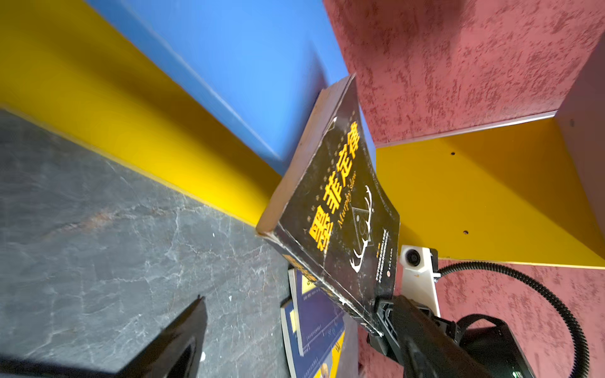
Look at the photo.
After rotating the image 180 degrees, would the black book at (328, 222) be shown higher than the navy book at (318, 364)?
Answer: no
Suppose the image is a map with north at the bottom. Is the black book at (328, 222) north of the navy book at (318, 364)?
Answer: no
